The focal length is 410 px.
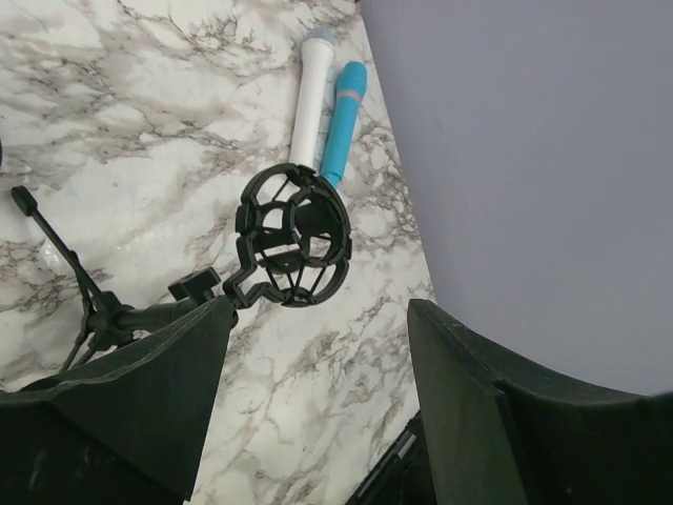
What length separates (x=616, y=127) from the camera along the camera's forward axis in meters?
0.594

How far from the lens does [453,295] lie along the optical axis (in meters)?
0.819

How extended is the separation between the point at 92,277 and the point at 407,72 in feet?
2.086

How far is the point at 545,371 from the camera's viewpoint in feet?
0.266

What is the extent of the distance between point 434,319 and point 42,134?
35.8 cm

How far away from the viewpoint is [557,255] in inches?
27.07

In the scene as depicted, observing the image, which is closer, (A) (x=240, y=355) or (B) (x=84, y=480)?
(B) (x=84, y=480)

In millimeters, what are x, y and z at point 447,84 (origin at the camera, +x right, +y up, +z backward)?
(189, 302, -716)

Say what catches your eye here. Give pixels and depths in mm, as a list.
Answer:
- blue microphone (343, 116): 602 mm
- white microphone (313, 89): 550 mm

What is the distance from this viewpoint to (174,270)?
1.308ft

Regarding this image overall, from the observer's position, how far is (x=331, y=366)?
553 mm

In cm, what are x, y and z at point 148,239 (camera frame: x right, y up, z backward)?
(-17.8, 1.7, -38.3)

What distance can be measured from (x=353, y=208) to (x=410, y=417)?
0.358m

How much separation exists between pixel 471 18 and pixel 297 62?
0.310m

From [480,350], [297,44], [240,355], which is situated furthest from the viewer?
[297,44]

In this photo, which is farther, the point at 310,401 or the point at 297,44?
the point at 297,44

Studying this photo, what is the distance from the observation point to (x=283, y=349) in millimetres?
493

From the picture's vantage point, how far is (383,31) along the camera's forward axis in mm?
755
